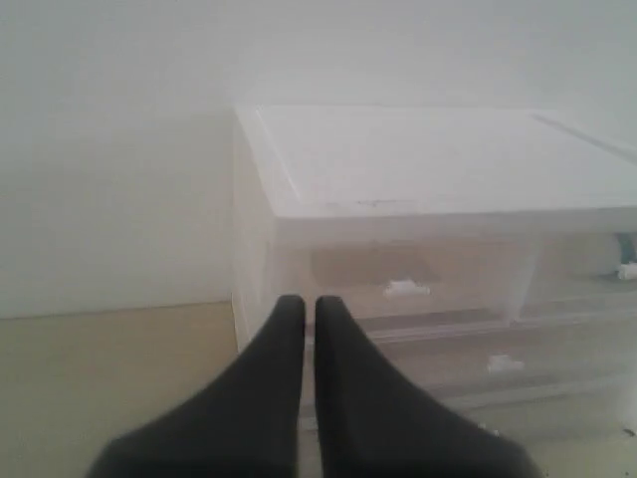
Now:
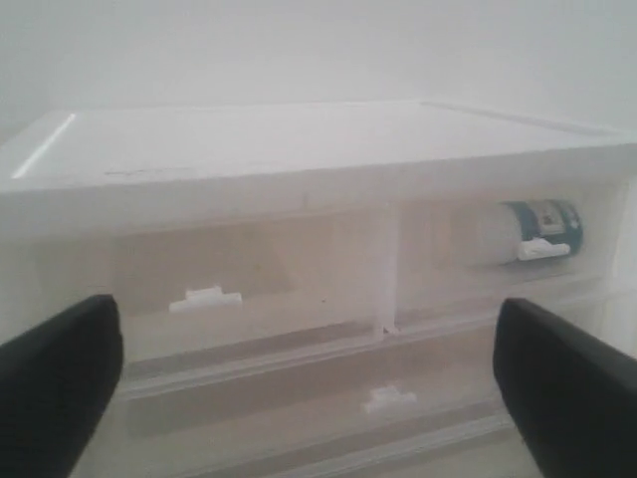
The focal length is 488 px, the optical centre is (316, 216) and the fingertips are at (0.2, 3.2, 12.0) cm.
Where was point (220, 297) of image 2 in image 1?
[415, 288]
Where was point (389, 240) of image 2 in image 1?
[528, 258]
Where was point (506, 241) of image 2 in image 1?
[607, 261]
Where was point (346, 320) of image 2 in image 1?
[479, 307]
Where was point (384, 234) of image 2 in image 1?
[525, 254]
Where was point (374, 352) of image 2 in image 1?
[500, 332]
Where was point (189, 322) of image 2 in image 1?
[391, 302]
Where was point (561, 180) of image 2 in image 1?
out of view
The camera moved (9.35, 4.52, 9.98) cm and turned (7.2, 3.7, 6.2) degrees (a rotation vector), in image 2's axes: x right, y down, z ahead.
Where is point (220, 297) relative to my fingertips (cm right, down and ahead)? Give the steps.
In image 1: (415, 288)
Lens distortion: small
Corrected for the turn = (415, 288) rotated by (-7.2, -3.7, -6.2) degrees = (395, 341)
Parallax in x = 395 - 220 = 175 px
Pixels from centre = 395 - 316 = 79 px
Depth = (focal length * move right - pixels from centre * move ahead) / parallax = (488 * 9.35 - 79 * 9.98) / 175 = (4562.8 - 788.42) / 175 = 3774.38 / 175 = 21.6 cm
Right of the camera = (x - centre x) * depth / focal length = (220 - 316) * 21.6 / 488 = -4.2 cm
Down from the camera = (y - centre y) * depth / focal length = (297 - 216) * 21.6 / 488 = 3.6 cm
From the fingertips = (right, down, depth) - fingertips = (-4.2, 3.6, 21.6) - (0.2, 3.2, 12.0) = (-4.4, 0.4, 9.6) cm
Would the fingertips close on that exact spot? no
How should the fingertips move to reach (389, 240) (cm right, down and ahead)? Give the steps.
In image 1: (528, 258)
Lens distortion: small
Corrected for the turn = (528, 258) rotated by (-7.2, -3.7, -6.2) degrees = (501, 297)
Parallax in x = 501 - 389 = 112 px
Pixels from centre = 501 - 316 = 185 px
Depth = (focal length * move right - pixels from centre * move ahead) / parallax = (488 * 9.35 - 185 * 9.98) / 112 = (4562.8 - 1846.3) / 112 = 2716.5 / 112 = 24.3 cm
Right of the camera = (x - centre x) * depth / focal length = (389 - 316) * 24.3 / 488 = 3.6 cm
Down from the camera = (y - centre y) * depth / focal length = (240 - 216) * 24.3 / 488 = 1.2 cm
From the fingertips = (right, down, depth) - fingertips = (3.6, 1.2, 24.3) - (0.2, 3.2, 12.0) = (3.4, -2.0, 12.3) cm
Would the fingertips close on that exact spot? no
